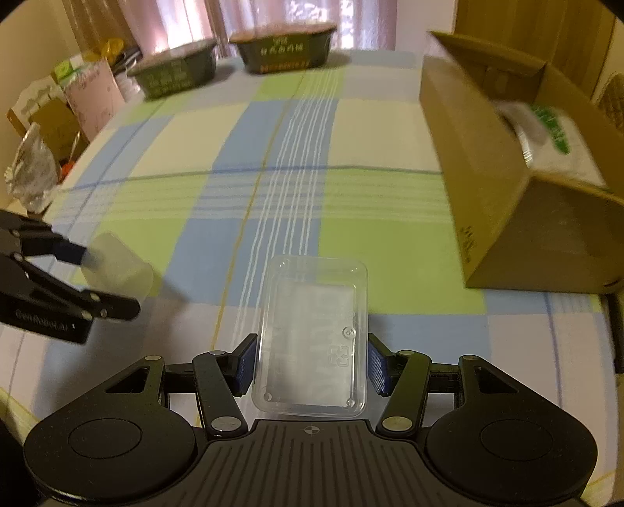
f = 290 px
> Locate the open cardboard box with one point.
(503,187)
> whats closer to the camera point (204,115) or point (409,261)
point (409,261)
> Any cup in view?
yep
